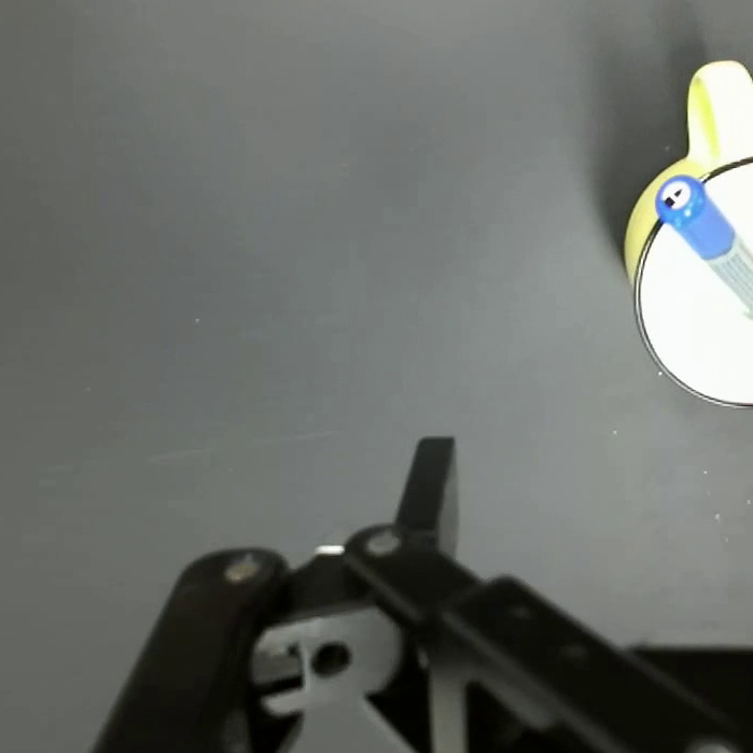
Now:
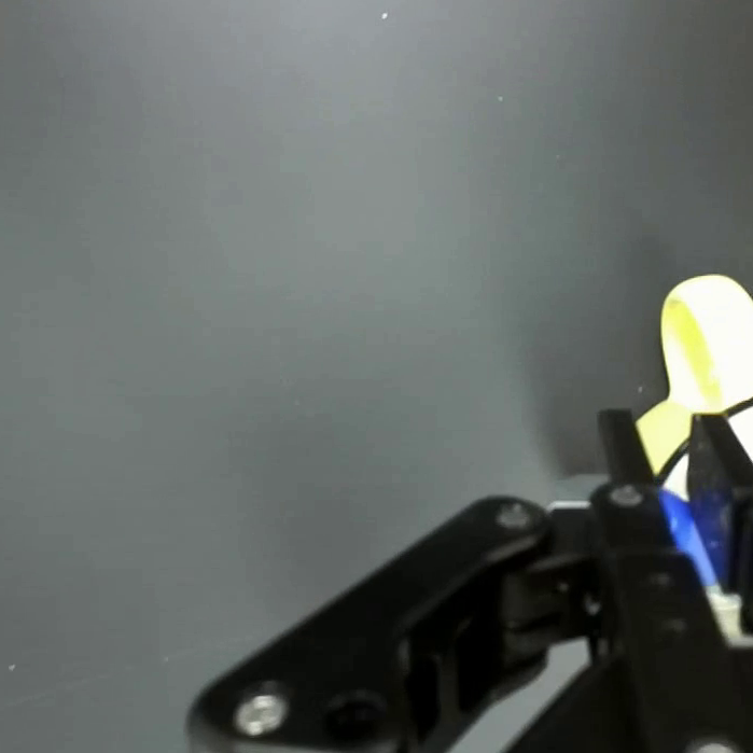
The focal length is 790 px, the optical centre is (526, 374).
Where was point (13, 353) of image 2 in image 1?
[183, 83]
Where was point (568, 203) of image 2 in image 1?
out of view
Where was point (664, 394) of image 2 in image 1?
[684, 153]
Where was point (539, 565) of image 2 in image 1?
on the gripper
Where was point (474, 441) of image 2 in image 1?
[533, 180]
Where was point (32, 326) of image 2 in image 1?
[197, 62]
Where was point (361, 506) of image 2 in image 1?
[445, 224]
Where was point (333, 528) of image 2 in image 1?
[423, 238]
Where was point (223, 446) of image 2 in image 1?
[343, 169]
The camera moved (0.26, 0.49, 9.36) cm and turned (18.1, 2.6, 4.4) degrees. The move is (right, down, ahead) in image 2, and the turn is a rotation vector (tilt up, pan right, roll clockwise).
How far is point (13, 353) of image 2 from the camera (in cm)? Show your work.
In image 1: (183, 83)
Lens distortion: small
Without the rotation = (183, 83) rotated by (-18.1, -2.6, -4.4) degrees = (149, 368)
Shift in x = 149 - 13 = 136 px
Pixels from centre = 149 - 526 = -377 px
Depth = (focal length × move right - pixels from centre × move ahead) / shift = (790 × 0.26 - (-377) × 9.36) / 136 = (205.4 - (-3528.72)) / 136 = 3734.12 / 136 = 27.5 cm
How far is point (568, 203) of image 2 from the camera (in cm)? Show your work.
In image 1: out of view, so can't triangulate
Depth ≈ 28.0 cm
